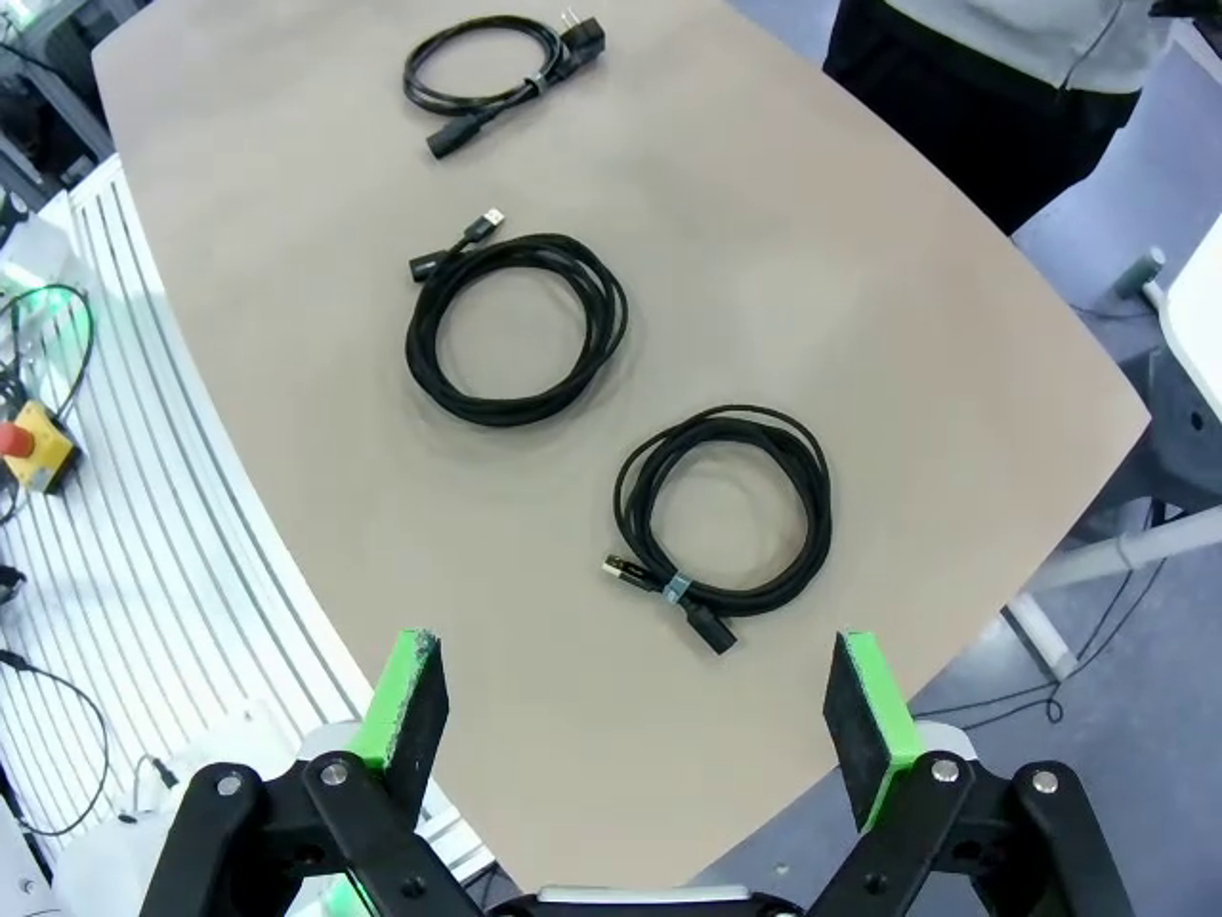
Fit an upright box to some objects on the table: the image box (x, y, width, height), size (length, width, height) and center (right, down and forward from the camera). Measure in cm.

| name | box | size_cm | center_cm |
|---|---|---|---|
| coiled black cable | [605, 405, 227, 248] | [15.6, 13.4, 2.0] | [7.3, 3.5, 43.0] |
| coiled black cable | [403, 13, 202, 146] | [18.9, 12.6, 3.2] | [-10.9, -35.2, 54.3] |

